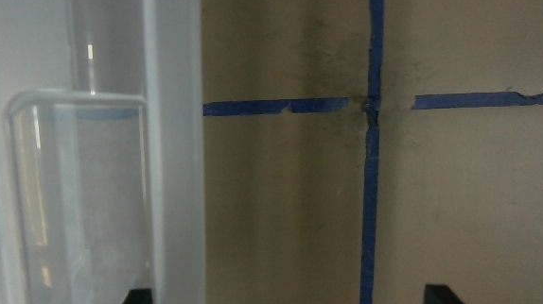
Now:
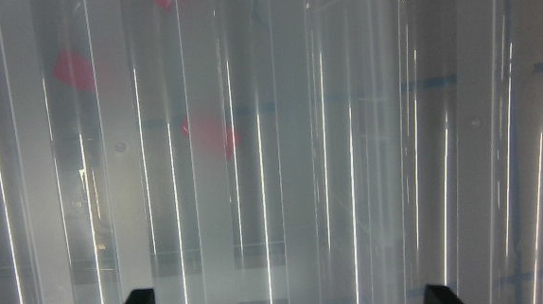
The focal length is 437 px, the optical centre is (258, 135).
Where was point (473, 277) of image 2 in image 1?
out of view
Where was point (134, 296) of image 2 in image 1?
on the gripper
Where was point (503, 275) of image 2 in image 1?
out of view
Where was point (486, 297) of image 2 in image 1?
out of view
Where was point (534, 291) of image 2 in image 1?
out of view
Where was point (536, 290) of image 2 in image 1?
out of view
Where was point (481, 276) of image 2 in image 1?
out of view
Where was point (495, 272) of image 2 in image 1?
out of view
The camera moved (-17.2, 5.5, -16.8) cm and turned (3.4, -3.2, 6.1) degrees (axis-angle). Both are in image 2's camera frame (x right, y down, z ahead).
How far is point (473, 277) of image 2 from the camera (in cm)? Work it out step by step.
Same point in image 1: out of view, so can't triangulate
Depth ≈ 50.5 cm
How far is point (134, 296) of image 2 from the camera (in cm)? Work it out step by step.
Same point in image 1: it moves with the camera, so can't triangulate
Depth ≈ 13.7 cm
